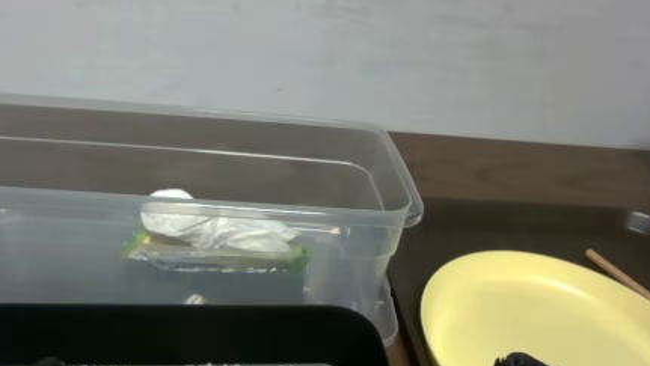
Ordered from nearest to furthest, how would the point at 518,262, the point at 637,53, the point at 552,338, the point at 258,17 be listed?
the point at 552,338 < the point at 518,262 < the point at 258,17 < the point at 637,53

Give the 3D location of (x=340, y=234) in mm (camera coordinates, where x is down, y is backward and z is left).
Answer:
(29, -272, -8)

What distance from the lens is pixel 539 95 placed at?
0.631 meters

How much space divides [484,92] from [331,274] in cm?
41.7

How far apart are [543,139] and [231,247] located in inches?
20.58

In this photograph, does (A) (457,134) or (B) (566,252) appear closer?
(B) (566,252)

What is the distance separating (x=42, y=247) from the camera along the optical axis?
25.6 cm

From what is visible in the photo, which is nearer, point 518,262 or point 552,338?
point 552,338

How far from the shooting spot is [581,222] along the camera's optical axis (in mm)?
487

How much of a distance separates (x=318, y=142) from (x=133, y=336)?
0.191m

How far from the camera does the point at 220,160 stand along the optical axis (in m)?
0.374

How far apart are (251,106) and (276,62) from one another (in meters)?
0.061

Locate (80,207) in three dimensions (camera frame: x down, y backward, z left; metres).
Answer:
(0.012, -0.241, 0.126)

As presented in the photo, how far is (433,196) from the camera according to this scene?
50.0 centimetres

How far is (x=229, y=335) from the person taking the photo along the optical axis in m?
0.273

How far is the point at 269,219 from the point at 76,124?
0.190 metres

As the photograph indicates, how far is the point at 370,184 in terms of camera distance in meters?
0.352

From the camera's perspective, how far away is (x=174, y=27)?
53.8 cm

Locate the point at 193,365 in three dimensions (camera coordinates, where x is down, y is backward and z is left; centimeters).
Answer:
(10.6, -27.4, 7.7)

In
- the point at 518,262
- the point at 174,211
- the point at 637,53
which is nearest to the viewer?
the point at 174,211

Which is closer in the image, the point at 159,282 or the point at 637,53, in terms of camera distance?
the point at 159,282

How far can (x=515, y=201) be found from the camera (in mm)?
514

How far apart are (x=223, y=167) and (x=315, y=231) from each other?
0.136 meters
